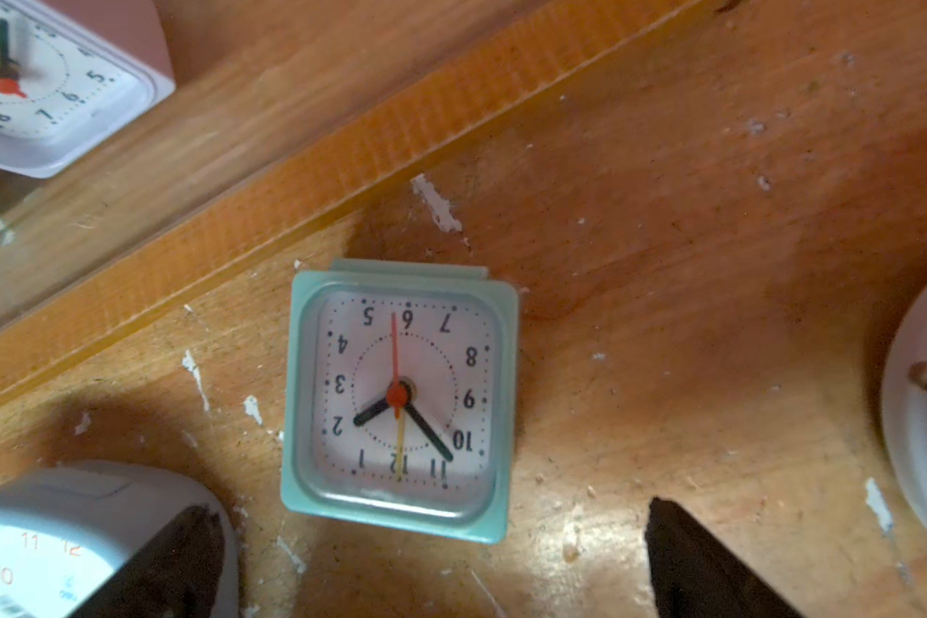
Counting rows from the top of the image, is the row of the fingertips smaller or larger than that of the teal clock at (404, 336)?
Larger.
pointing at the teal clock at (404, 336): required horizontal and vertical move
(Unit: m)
Left by 0.008 m / up by 0.017 m.
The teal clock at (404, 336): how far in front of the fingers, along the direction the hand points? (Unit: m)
~0.039 m.
